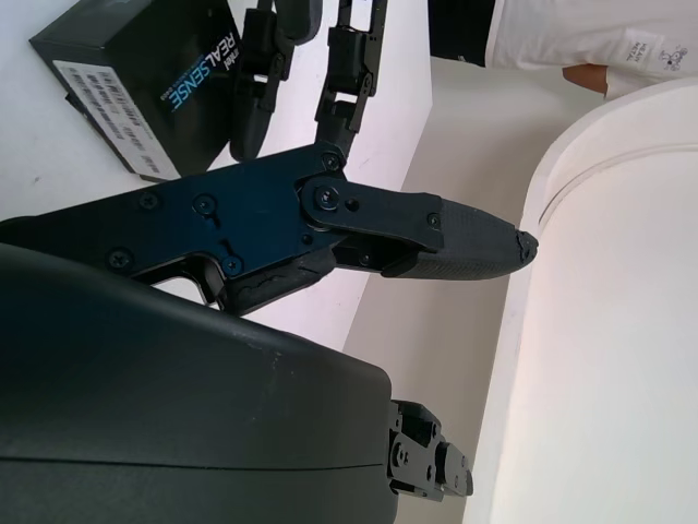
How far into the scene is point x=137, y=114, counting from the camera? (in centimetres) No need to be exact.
around 21 centimetres
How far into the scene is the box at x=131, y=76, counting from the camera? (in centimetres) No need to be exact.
around 20 centimetres
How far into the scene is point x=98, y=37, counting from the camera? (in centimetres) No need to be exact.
around 19 centimetres
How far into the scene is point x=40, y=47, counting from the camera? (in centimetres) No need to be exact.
around 20 centimetres
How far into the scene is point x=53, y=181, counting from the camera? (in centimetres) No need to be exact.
around 23 centimetres
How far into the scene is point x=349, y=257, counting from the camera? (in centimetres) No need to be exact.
around 10 centimetres
